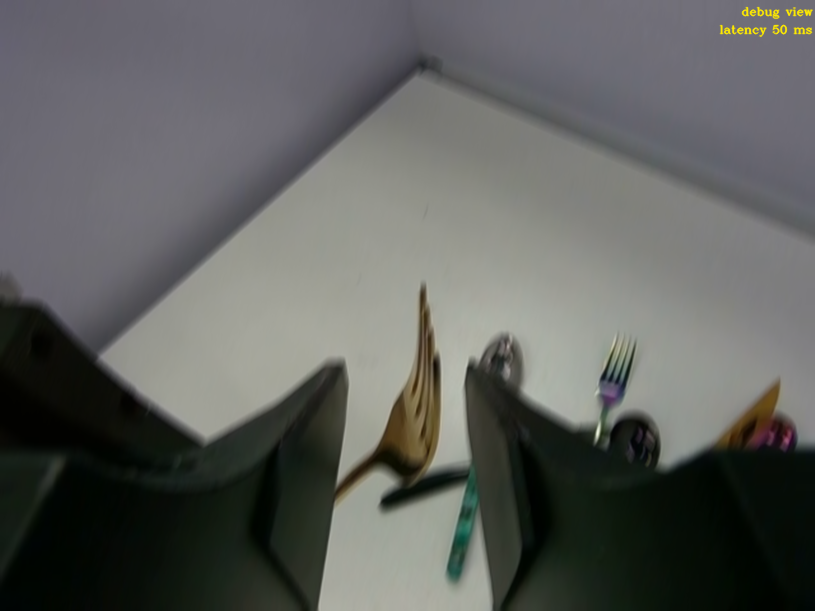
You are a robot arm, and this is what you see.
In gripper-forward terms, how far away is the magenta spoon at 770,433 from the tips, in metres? 0.095
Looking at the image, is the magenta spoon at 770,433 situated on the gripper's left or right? right
